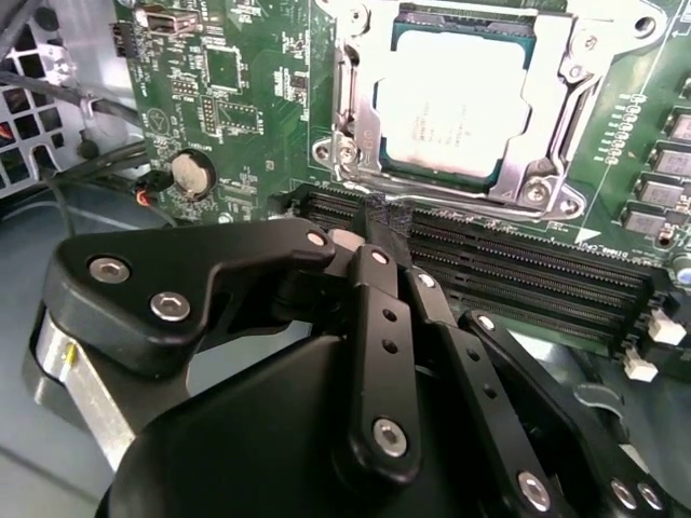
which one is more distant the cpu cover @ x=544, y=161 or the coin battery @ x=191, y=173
The coin battery
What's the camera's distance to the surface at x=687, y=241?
Approximately 0.140 m
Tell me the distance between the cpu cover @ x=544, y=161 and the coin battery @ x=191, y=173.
Approximately 0.150 m
